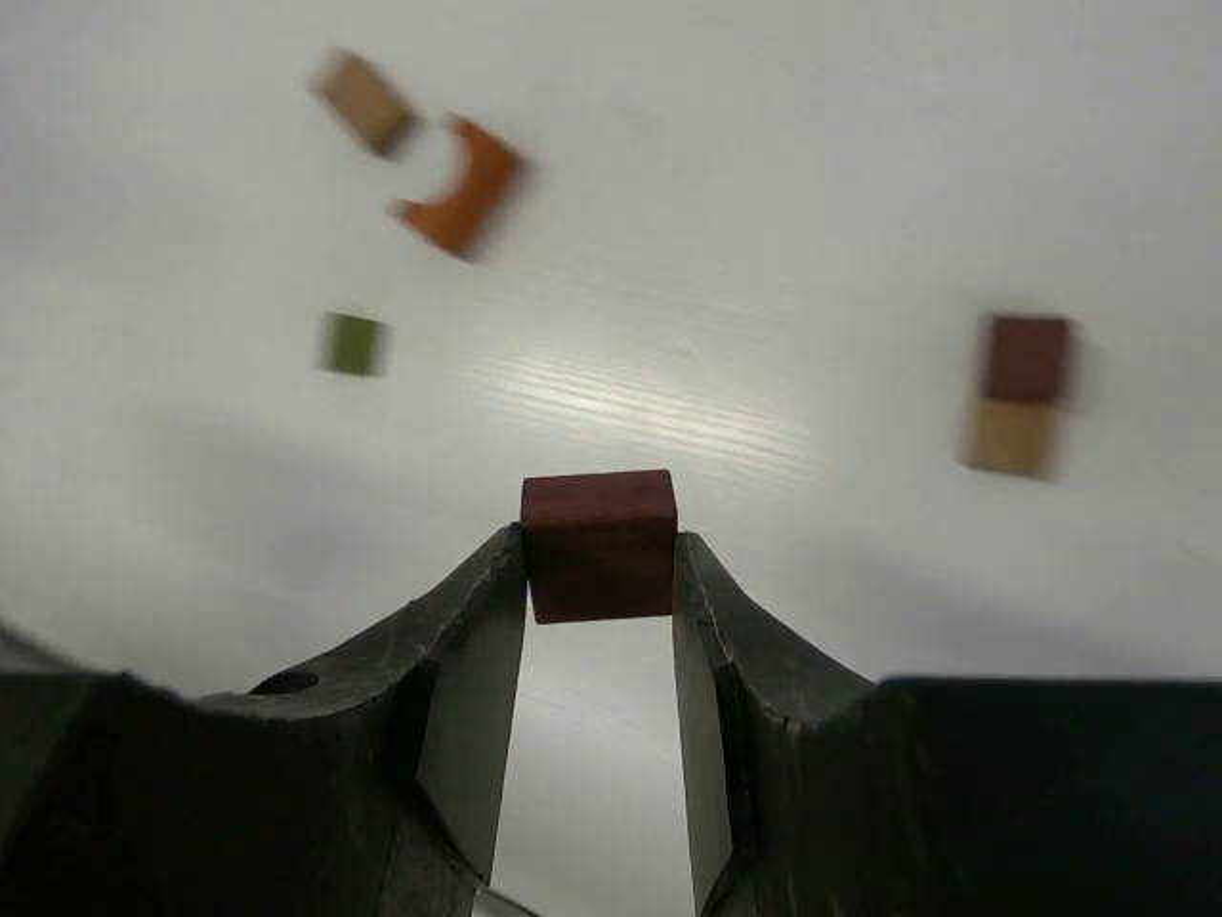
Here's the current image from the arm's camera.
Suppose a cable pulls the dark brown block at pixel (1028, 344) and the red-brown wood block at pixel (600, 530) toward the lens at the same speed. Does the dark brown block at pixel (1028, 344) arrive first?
no

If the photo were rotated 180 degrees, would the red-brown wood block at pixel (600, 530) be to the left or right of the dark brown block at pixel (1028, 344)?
right

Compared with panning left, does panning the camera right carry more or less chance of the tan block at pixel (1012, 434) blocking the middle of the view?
more

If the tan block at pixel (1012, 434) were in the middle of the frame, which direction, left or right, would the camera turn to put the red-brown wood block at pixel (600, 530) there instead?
left

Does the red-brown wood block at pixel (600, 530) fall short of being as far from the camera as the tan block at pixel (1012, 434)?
yes

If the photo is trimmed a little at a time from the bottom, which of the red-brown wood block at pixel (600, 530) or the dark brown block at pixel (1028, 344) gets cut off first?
the red-brown wood block

